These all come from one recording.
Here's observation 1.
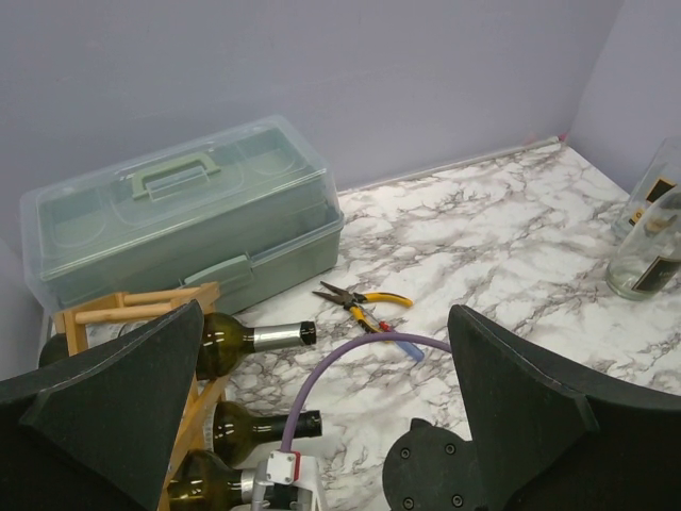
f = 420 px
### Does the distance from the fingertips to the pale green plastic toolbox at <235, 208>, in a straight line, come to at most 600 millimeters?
yes

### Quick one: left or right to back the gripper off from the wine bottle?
right

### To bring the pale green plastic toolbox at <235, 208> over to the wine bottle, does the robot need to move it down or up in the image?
down

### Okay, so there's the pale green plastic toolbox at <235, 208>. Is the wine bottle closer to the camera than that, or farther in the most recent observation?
closer

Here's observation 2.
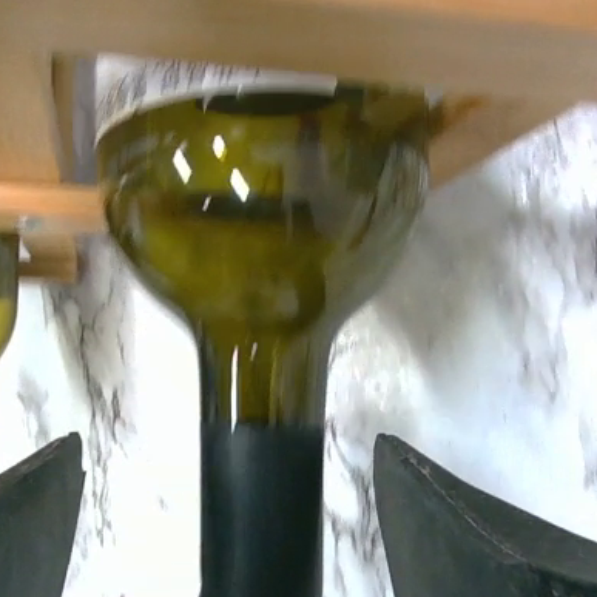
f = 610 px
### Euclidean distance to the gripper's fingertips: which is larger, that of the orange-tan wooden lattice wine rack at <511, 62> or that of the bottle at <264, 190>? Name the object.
orange-tan wooden lattice wine rack

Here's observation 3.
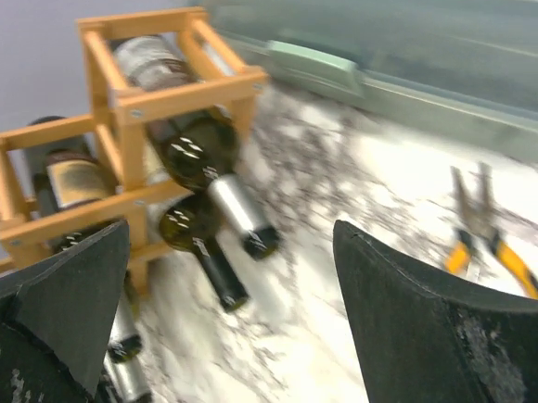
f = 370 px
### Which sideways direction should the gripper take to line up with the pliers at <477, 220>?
right

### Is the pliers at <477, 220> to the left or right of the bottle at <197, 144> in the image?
right

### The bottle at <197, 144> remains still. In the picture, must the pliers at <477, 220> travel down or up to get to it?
up

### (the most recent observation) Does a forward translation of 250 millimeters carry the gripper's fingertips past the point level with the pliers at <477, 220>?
yes

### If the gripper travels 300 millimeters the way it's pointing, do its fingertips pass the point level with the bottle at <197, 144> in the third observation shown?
yes

